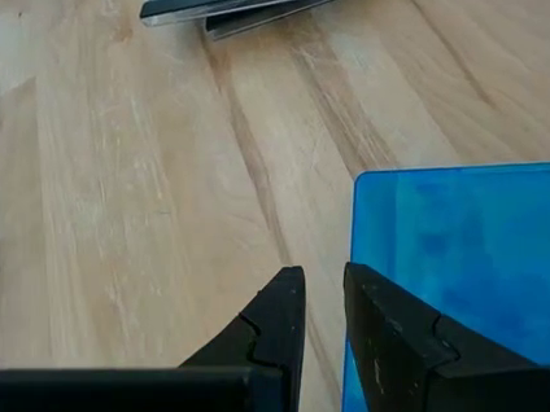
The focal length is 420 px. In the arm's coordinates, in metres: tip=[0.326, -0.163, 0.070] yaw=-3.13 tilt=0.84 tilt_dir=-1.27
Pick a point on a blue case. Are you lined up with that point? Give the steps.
Blue case: at (538, 248)
Where the gripper would land if lowered vertically: (363, 322)
Error right in the picture ≈ 0.063 m
Error up in the picture ≈ 0.014 m
Picture right, in the arm's axes = (cos(yaw), sin(yaw)) = (cos(-3.13), sin(-3.13)) = (-1.000, -0.012)
Picture up, in the arm's axes = (-sin(yaw), cos(yaw)) = (0.012, -1.000)
Move = error right × picture right + error up × picture up = 0.063 × (-1.000, -0.012) + 0.014 × (0.012, -1.000) = (-0.063, -0.015) m
New position = tip + move = (0.326, -0.163) + (-0.063, -0.015) = (0.263, -0.178) m
Length of the move = √((-0.063)² + (-0.015)²) = 0.065 m
Lined up (within 0.02 m)? 0.065 ≥ 0.02, so no
